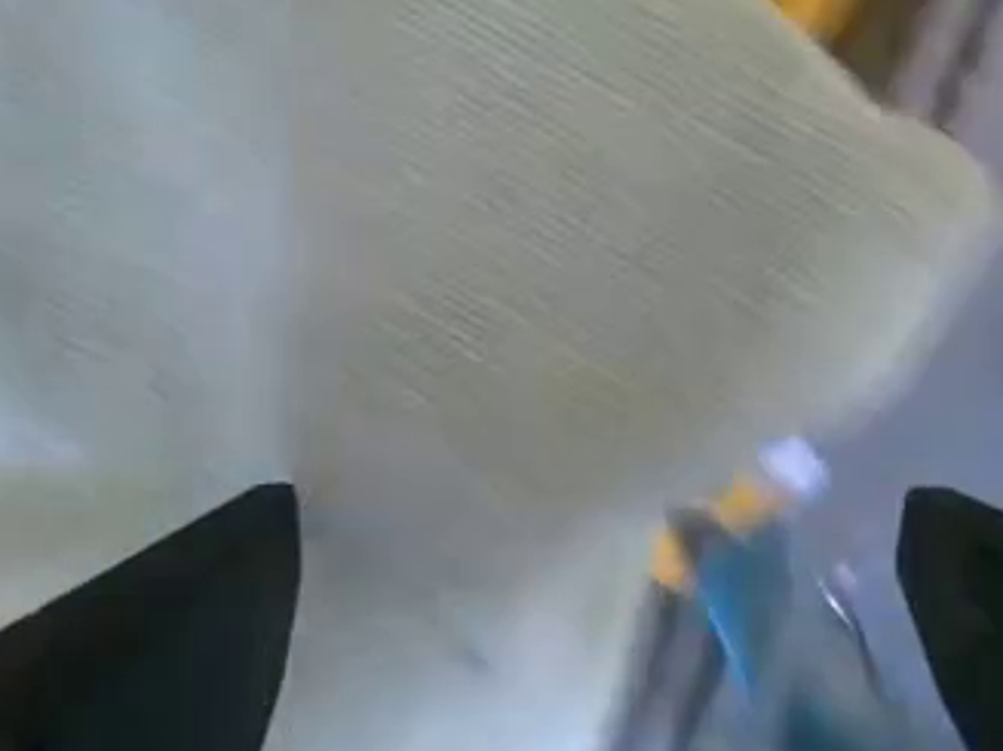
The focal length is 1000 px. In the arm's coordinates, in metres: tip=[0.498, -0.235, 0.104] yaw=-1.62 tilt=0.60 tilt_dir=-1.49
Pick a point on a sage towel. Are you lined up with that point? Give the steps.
Sage towel: pixel (335, 283)
Spot straight below the gripper: (470, 478)
Offset right in the picture ~ -0.012 m
Offset up in the picture ~ 0.025 m
Picture right, in the arm's axes = (cos(yaw), sin(yaw)) = (cos(-1.62), sin(-1.62)) = (-0.049, -0.999)
Picture up, in the arm's axes = (-sin(yaw), cos(yaw)) = (0.999, -0.049)
Move = offset right * picture right + offset up * picture up = -0.012 * (-0.049, -0.999) + 0.025 * (0.999, -0.049) = (0.026, 0.011) m
Goal = tip + move = (0.498, -0.235) + (0.026, 0.011) = (0.524, -0.224) m
Length of the move = sqrt(0.026**2 + 0.011**2) = 0.028 m
Lined up (within 0.02 m)? 0.028 >= 0.02, so no
